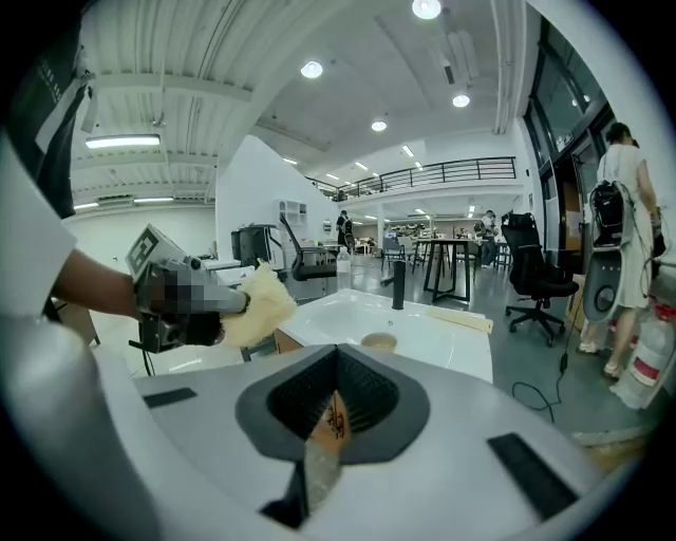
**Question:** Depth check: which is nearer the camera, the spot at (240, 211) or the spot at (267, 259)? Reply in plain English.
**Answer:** Should be the spot at (267, 259).

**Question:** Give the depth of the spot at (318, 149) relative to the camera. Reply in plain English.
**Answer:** That's 6.67 metres.

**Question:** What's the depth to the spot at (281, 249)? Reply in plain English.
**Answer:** Its depth is about 2.87 metres.

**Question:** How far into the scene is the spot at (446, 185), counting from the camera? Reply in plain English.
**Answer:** I'd estimate 4.43 metres.

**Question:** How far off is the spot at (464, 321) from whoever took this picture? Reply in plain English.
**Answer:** About 0.40 metres.

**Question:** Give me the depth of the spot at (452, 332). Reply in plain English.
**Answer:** Its depth is about 0.38 metres.

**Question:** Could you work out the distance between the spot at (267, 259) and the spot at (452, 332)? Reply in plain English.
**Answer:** 2.77 metres

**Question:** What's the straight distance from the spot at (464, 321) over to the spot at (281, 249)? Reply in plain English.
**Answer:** That's roughly 2.91 metres.

